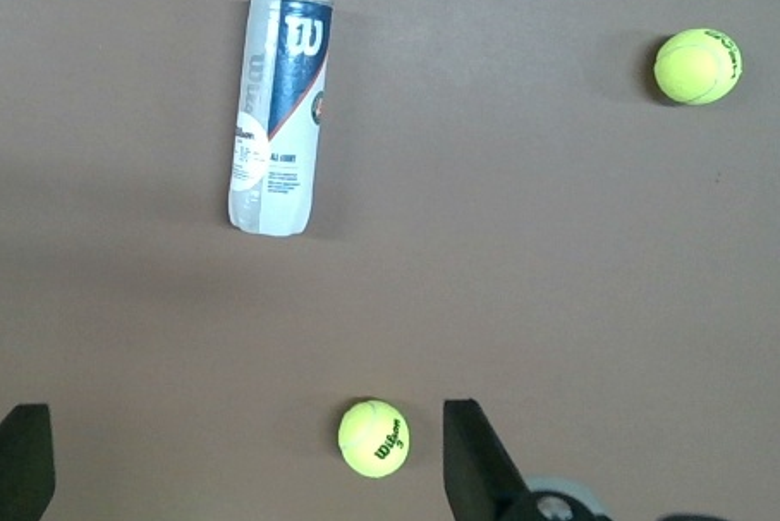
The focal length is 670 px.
Query: fingers -> the can located at [282, 81]: lateral, vertical, depth in mm?
Result: 6mm to the right, 87mm up and 410mm forward
